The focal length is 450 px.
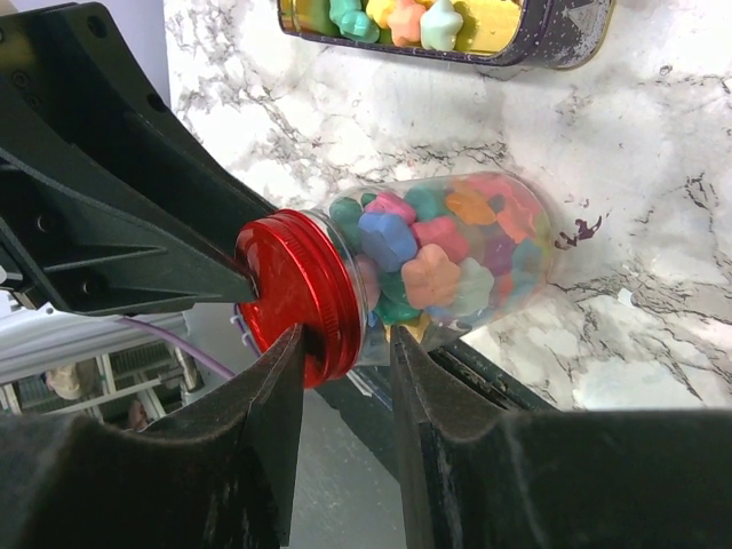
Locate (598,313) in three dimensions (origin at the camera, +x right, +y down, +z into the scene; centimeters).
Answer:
(10.5, 1.7, 20.4)

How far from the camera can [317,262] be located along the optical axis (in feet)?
0.457

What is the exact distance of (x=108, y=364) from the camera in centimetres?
256.4

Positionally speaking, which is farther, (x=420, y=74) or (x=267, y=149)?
(x=267, y=149)

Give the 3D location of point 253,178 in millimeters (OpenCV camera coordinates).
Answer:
(-118, -101, 456)

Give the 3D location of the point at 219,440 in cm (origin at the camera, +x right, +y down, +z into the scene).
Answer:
(-2.0, 2.2, 6.1)

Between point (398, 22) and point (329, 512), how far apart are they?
1.513 feet

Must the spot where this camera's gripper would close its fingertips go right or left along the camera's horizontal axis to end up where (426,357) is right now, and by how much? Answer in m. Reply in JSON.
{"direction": "right", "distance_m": 0.020}

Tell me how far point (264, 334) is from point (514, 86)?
6.36 inches

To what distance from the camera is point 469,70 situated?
0.750 ft

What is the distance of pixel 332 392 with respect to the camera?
0.414 metres

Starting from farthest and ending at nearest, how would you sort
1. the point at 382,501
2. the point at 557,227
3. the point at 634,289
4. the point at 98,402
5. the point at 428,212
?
the point at 98,402 > the point at 382,501 > the point at 557,227 > the point at 634,289 > the point at 428,212

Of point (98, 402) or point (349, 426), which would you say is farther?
point (98, 402)

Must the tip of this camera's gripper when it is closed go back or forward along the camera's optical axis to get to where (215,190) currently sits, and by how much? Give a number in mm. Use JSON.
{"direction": "forward", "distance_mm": 30}

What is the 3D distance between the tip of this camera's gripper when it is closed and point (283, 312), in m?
0.026

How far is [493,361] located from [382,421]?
0.443 feet

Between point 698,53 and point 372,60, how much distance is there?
0.181 m

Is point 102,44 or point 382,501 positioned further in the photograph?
point 382,501

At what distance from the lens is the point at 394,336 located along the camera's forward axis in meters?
0.137

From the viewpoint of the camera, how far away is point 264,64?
0.387 m

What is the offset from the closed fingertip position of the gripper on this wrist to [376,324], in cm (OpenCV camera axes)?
(0.8, -0.4, 0.0)

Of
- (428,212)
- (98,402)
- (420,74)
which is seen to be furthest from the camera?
(98,402)

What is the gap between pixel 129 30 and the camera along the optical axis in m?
0.573

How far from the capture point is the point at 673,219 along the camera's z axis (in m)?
0.172

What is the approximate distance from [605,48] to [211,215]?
0.174 metres

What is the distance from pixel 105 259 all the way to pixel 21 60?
0.241ft

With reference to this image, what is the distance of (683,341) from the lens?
0.586 ft
